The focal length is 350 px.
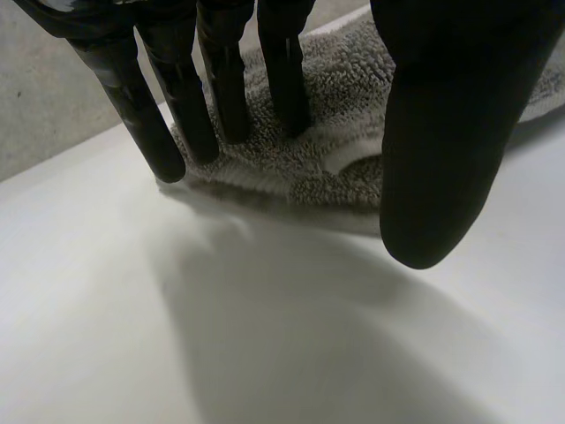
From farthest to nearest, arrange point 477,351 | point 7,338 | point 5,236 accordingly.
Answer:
point 5,236
point 7,338
point 477,351

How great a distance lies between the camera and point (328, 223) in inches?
13.54

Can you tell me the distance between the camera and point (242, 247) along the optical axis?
34.7 cm

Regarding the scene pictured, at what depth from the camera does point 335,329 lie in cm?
26.8

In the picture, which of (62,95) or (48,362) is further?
(62,95)

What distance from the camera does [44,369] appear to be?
279 millimetres

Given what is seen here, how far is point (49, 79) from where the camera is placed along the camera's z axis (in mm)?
533

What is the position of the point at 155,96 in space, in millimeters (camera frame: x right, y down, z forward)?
(-226, -210, 613)

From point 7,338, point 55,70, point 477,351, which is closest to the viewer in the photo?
point 477,351

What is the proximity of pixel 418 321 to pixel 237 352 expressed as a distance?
139mm

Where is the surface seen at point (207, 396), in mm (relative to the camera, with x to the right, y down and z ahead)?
(-55, 130, 247)

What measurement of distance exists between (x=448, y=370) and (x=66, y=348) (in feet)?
0.98

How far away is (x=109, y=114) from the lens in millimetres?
588

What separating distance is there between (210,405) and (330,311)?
0.368ft

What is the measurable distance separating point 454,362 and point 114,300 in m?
0.29

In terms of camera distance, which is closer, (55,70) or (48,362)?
(48,362)

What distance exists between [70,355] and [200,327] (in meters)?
0.11

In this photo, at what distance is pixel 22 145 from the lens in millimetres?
543

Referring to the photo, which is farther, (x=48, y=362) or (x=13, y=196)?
(x=13, y=196)

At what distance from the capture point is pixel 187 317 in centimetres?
29.8

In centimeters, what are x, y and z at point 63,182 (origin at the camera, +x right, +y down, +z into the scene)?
(-31.6, -4.7, 49.4)

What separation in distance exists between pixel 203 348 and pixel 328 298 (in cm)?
10.9

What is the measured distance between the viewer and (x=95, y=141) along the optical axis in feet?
1.87
